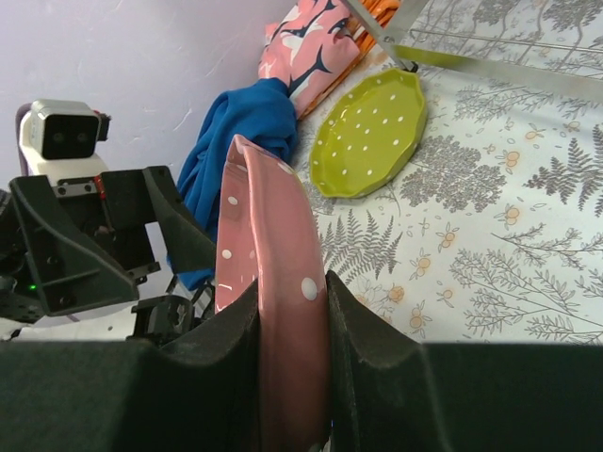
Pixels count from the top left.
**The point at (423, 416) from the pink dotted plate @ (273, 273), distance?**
~0.070 m

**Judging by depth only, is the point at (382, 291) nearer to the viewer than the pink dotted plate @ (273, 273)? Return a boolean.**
false

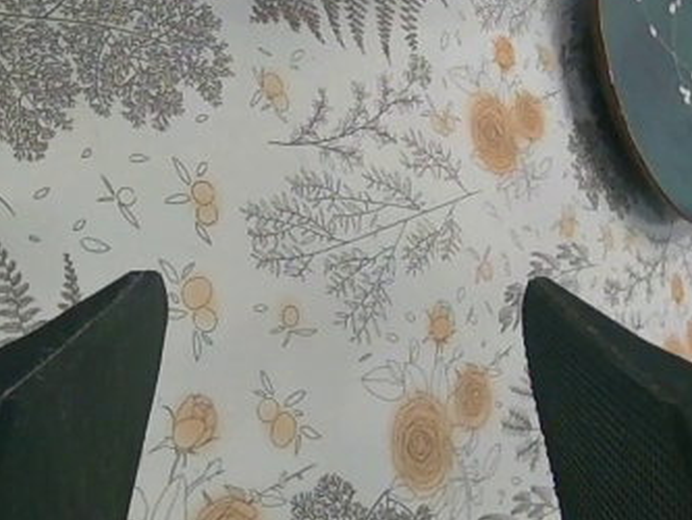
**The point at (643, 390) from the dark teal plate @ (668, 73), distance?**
~0.562 m

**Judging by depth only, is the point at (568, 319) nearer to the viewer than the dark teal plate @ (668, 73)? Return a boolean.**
true

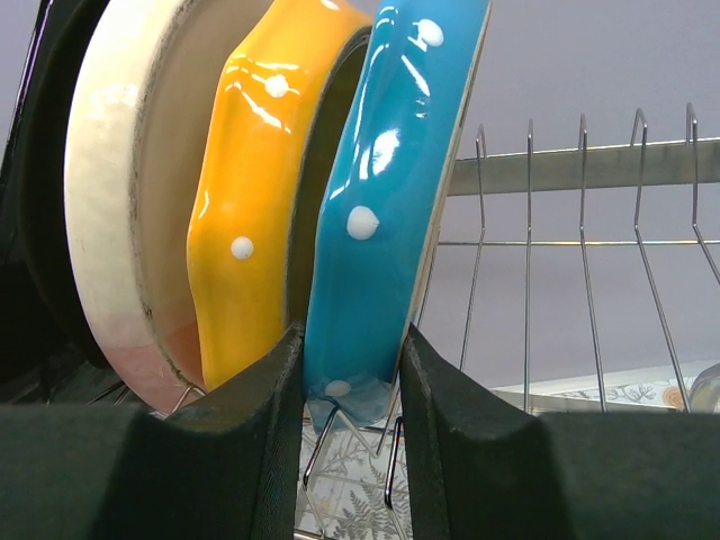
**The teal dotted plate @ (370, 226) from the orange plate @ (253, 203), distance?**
~0.034 m

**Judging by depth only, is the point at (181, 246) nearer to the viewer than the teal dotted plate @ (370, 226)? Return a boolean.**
false

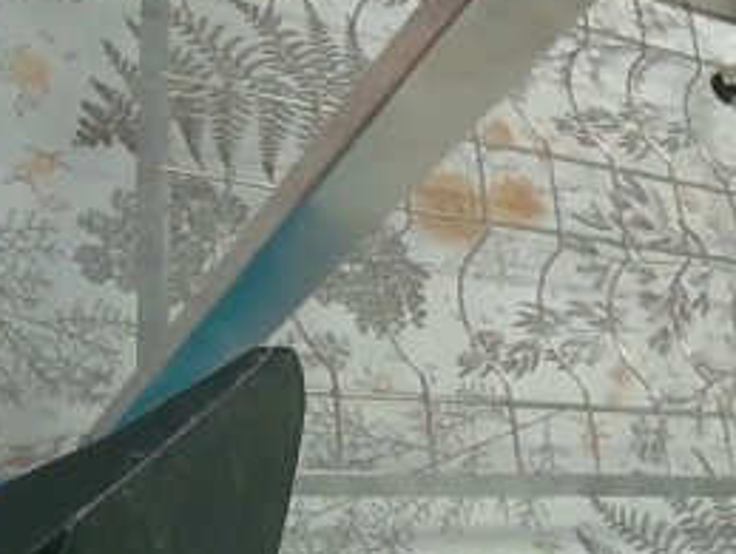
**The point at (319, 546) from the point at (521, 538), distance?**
~0.093 m

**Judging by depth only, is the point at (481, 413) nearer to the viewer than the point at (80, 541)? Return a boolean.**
false

